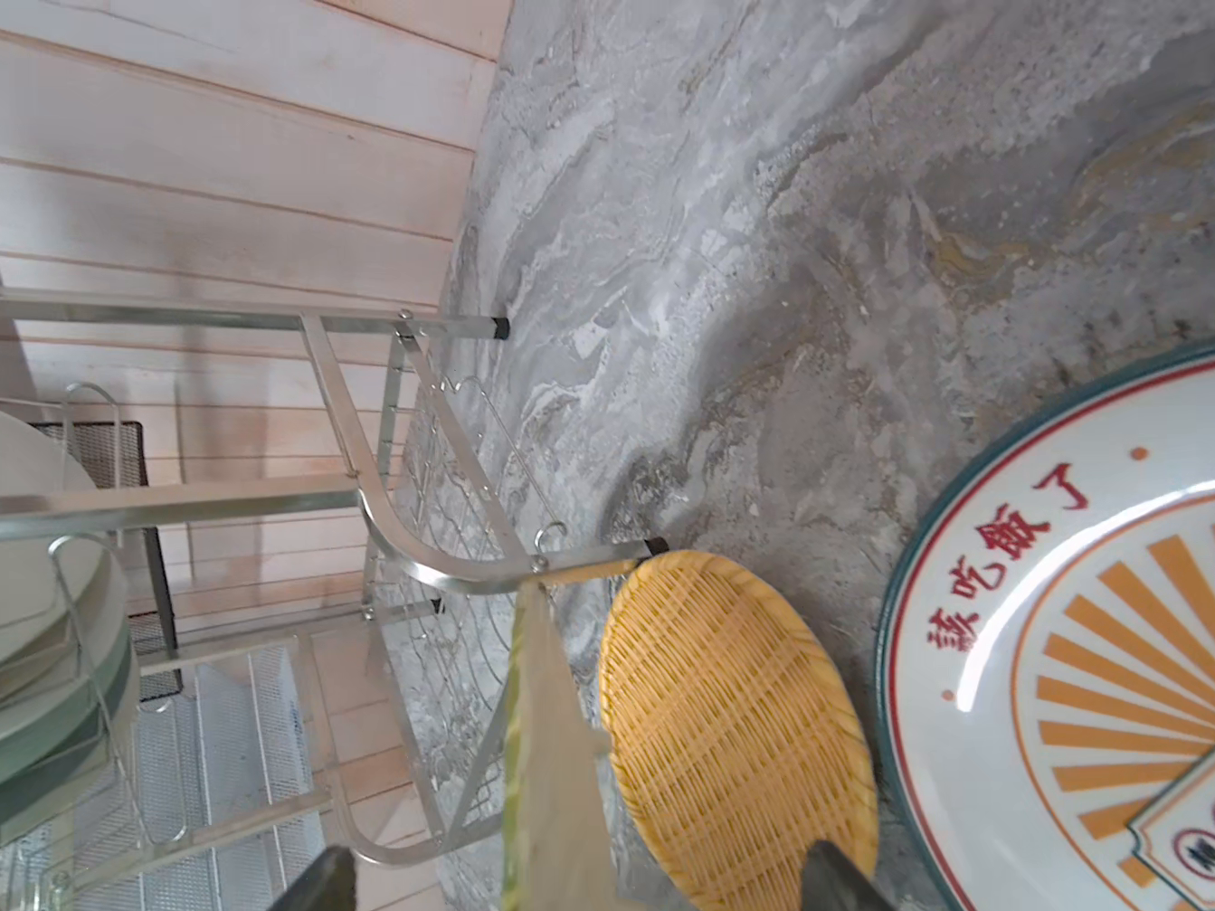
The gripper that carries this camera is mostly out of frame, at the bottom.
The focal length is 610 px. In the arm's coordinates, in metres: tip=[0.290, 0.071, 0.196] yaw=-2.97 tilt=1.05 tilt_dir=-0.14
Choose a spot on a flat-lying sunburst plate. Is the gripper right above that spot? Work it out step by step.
Flat-lying sunburst plate: at (1181, 646)
Where the gripper would land: (1062, 644)
Gap right in the picture: about 0.026 m
Gap up in the picture: about 0.008 m
Picture right, in the arm's axes = (cos(yaw), sin(yaw)) = (cos(-2.97), sin(-2.97)) = (-0.985, -0.171)
Picture up, in the arm's axes = (-sin(yaw), cos(yaw)) = (0.171, -0.985)
Move = gap right * picture right + gap up * picture up = 0.026 * (-0.985, -0.171) + 0.008 * (0.171, -0.985) = (-0.024, -0.012) m
Goal = tip + move = (0.290, 0.071) + (-0.024, -0.012) = (0.266, 0.059) m
Distance to move = sqrt((-0.024)^2 + (-0.012)^2) = 0.027 m
Lined up (within 0.02 m)? 0.027 >= 0.02, so no
